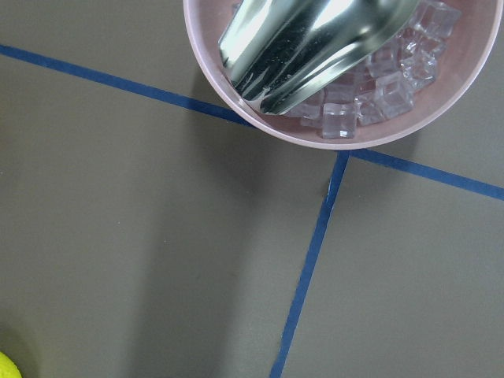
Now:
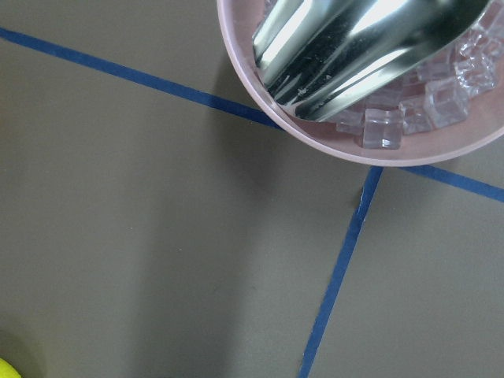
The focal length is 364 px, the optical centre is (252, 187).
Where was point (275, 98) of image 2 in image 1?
[242, 95]
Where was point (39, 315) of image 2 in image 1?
[33, 309]
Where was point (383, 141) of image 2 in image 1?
[341, 132]
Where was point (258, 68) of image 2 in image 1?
[225, 68]
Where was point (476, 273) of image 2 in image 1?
[438, 254]
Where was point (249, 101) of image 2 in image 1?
[224, 103]
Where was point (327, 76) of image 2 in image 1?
[288, 75]
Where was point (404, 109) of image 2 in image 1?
[359, 103]
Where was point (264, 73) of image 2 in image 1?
[231, 72]
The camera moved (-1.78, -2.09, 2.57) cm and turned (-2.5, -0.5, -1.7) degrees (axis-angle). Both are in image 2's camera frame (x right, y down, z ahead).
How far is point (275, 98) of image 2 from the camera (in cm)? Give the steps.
Same point in image 1: (242, 95)
Lens distortion: small
Corrected for the turn = (242, 95) rotated by (2.5, 0.5, 1.7) degrees = (248, 78)
Shift in x = 248 - 275 = -27 px
Pixels from centre = 248 - 252 = -4 px
Depth = (focal length * move right - pixels from centre * move ahead) / shift = (364 * (-1.78) - (-4) * 2.57) / (-27) = (-647.92 - (-10.28)) / (-27) = -637.64 / (-27) = 23.6 cm
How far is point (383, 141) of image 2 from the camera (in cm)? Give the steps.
Same point in image 1: (341, 132)
Lens distortion: small
Corrected for the turn = (341, 132) rotated by (2.5, 0.5, 1.7) degrees = (347, 118)
Shift in x = 347 - 383 = -36 px
Pixels from centre = 347 - 252 = 95 px
Depth = (focal length * move right - pixels from centre * move ahead) / shift = (364 * (-1.78) - 95 * 2.57) / (-36) = (-647.92 - 244.15) / (-36) = -892.07 / (-36) = 24.8 cm
